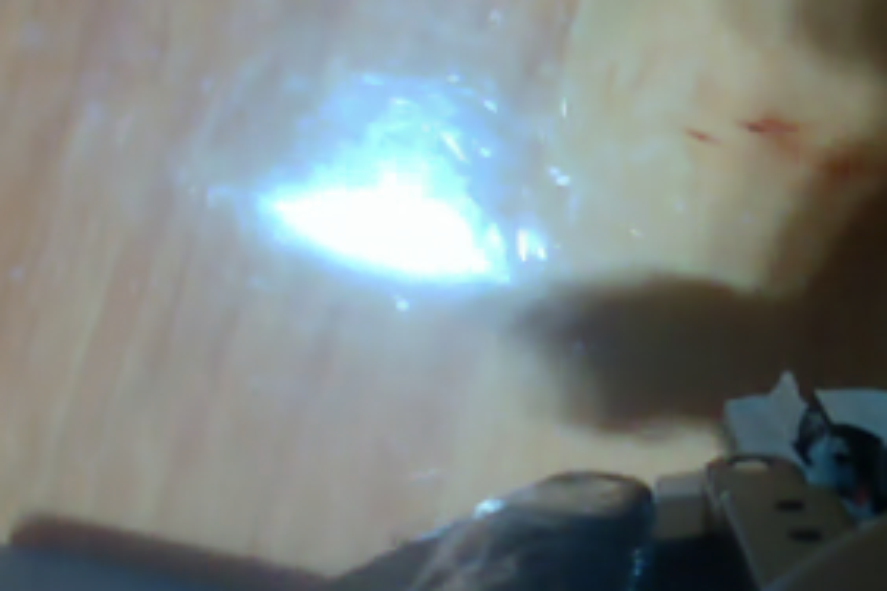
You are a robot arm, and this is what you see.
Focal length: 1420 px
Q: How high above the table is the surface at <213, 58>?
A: It's 0.0 centimeters up.
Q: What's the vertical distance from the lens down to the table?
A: It's 29.8 centimeters up.
